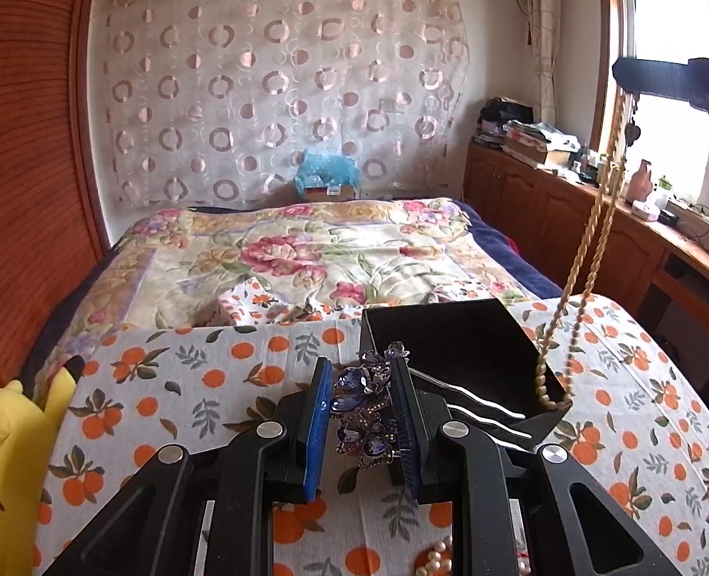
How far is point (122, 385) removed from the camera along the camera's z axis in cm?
23.9

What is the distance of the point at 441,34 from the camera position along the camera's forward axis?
155.1cm

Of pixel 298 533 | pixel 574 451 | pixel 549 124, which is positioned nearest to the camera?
pixel 298 533

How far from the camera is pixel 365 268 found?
981mm

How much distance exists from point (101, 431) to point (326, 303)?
2.122 feet

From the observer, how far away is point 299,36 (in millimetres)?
1446

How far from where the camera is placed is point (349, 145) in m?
1.918

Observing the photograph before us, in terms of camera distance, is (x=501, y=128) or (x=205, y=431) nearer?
(x=205, y=431)

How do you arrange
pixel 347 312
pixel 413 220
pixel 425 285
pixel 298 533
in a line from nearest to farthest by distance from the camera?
pixel 298 533, pixel 347 312, pixel 425 285, pixel 413 220

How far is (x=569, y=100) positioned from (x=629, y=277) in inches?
48.98

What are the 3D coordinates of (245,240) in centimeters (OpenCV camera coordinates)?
(-38.6, -16.7, 111.3)

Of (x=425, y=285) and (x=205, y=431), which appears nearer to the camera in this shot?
(x=205, y=431)

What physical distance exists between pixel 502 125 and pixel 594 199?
88.5cm

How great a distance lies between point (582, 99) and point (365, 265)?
5.782 ft

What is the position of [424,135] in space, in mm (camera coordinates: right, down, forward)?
(445, -978, 1915)

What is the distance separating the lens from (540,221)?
151.5cm

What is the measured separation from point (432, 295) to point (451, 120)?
158.9 centimetres

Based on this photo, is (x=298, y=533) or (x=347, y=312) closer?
(x=298, y=533)

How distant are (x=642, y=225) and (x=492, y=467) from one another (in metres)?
1.420

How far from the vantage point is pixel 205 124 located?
5.268 feet

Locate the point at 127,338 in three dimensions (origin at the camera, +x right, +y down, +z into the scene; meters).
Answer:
(-0.244, 0.054, 0.288)

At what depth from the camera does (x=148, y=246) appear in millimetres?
978

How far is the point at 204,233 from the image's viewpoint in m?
1.143
